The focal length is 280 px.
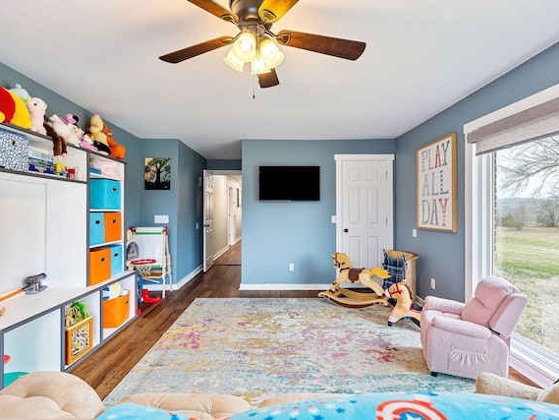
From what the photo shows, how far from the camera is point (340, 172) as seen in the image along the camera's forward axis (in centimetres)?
428

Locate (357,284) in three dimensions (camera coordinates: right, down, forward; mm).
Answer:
(1201, 1154, 4303)

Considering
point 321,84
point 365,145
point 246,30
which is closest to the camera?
point 246,30

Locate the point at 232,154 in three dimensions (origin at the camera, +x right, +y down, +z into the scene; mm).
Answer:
(-943, -1102, 5561)

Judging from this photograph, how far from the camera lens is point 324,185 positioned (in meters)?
4.29

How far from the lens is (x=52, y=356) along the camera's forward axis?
2029 millimetres

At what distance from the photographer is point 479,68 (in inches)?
84.6

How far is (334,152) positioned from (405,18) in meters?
2.71

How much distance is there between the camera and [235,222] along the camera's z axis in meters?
10.1

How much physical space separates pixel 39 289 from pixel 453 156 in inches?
160

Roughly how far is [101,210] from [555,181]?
3.84m

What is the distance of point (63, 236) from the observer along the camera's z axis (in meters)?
2.47

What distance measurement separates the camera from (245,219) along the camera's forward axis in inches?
168

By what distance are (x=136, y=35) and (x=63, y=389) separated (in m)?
1.91

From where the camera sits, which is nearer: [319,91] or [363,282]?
[319,91]

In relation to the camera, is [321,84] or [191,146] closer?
[321,84]

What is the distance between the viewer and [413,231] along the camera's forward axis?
3800 mm

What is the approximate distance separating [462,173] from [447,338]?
1654 mm

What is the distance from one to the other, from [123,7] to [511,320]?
10.1 ft

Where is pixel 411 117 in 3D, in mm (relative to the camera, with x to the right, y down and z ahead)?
(1571, -1102, 3319)

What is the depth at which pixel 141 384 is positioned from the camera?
1960mm

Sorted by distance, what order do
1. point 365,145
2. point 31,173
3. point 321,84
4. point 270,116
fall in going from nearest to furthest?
point 31,173 → point 321,84 → point 270,116 → point 365,145

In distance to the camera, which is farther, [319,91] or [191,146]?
[191,146]
